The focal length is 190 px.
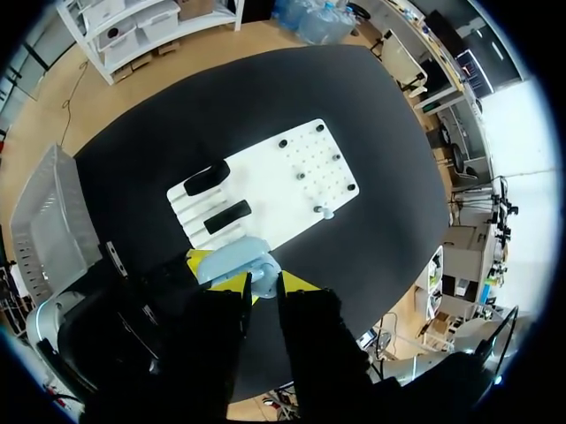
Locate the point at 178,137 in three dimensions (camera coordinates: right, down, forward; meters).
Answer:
(-0.151, -0.112, 0.262)

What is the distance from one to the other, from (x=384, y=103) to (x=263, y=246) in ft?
1.590

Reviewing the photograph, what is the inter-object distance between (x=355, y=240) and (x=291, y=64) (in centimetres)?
38.2

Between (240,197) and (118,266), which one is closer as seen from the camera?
(118,266)

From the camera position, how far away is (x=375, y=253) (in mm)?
336

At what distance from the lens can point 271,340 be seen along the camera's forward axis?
11.15 inches

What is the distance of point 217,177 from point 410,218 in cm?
43.7

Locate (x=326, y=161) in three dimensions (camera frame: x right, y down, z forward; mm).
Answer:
(96, -79, 311)

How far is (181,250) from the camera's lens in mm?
258

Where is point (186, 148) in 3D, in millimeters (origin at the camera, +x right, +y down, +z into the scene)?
(-135, -91, 264)

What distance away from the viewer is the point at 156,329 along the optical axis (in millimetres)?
101

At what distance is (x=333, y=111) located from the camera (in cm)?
32.4

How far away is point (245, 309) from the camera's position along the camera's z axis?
8.0cm

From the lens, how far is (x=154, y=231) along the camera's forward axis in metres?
0.249

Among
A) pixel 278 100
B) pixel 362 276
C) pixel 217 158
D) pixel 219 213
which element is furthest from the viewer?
pixel 362 276

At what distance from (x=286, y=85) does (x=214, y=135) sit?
6.73 inches

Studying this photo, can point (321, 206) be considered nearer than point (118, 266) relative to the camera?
No

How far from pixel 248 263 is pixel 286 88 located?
32.6cm

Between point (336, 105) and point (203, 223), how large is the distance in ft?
1.098

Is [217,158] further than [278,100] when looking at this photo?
No

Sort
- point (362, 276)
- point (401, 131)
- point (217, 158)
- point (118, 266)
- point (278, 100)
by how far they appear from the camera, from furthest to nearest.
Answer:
point (401, 131) → point (362, 276) → point (278, 100) → point (217, 158) → point (118, 266)

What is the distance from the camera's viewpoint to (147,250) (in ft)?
0.801

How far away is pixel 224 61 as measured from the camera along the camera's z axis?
1.010 m
